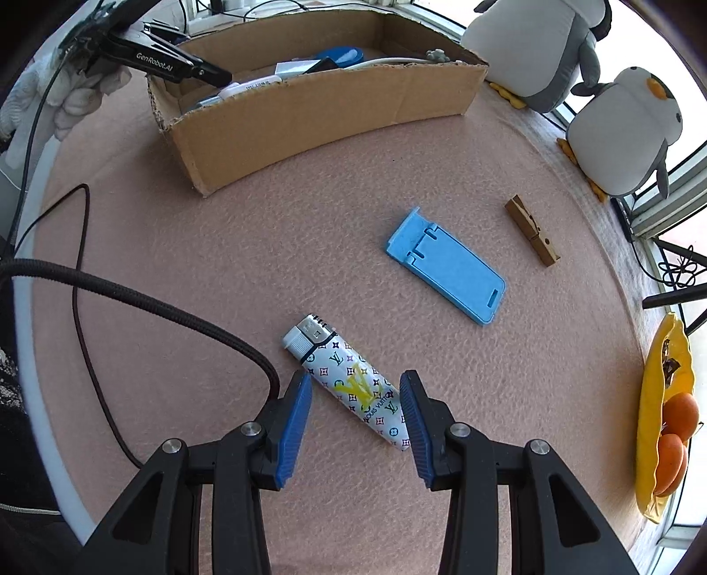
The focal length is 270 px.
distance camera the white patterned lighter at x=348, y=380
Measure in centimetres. 12.3 cm.
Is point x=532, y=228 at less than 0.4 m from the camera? Yes.
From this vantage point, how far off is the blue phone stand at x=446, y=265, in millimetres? 153 mm.
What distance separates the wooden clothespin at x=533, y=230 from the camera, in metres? 0.166 m.
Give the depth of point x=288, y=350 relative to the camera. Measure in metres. 0.133 m.
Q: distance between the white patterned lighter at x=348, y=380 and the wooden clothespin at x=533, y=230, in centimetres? 16.8 cm.
